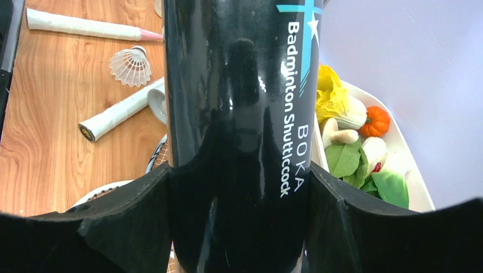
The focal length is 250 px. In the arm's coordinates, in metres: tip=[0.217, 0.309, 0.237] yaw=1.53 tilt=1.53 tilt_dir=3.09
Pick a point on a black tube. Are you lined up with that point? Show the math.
Black tube: pixel (242, 48)
Going straight down, the gripper lands at: (229, 164)
Offset right in the picture: about -0.032 m (measured in the arm's xy plane; from this camera angle, the point appears right of the landing spot)
Offset up in the picture: about -0.005 m (measured in the arm's xy plane; from this camera angle, the point appears above the landing spot)
Picture right, in the arm's axes = (cos(yaw), sin(yaw)) = (cos(1.53), sin(1.53)) = (0.041, 0.999)
Picture up, in the arm's axes = (-sin(yaw), cos(yaw)) = (-0.999, 0.041)
Move = offset right * picture right + offset up * picture up = -0.032 * (0.041, 0.999) + (-0.005) * (-0.999, 0.041) = (0.004, -0.032) m
New position = tip + move = (0.217, 0.309) + (0.004, -0.032) = (0.221, 0.277) m
Distance to move = sqrt(0.004^2 + (-0.032)^2) = 0.032 m
Lined up (within 0.02 m)? 0.032 >= 0.02, so no
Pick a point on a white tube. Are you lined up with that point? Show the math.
White tube: pixel (44, 21)
Going straight down, the gripper lands at: (229, 164)
Offset right in the picture: about -0.240 m
Offset up in the picture: about 0.296 m
Picture right, in the arm's axes = (cos(yaw), sin(yaw)) = (cos(1.53), sin(1.53)) = (0.041, 0.999)
Picture up, in the arm's axes = (-sin(yaw), cos(yaw)) = (-0.999, 0.041)
Move = offset right * picture right + offset up * picture up = -0.240 * (0.041, 0.999) + 0.296 * (-0.999, 0.041) = (-0.306, -0.228) m
New position = tip + move = (0.217, 0.309) + (-0.306, -0.228) = (-0.089, 0.081) m
Distance to move = sqrt((-0.306)^2 + (-0.228)^2) = 0.382 m
Lined up (within 0.02 m)? 0.382 >= 0.02, so no
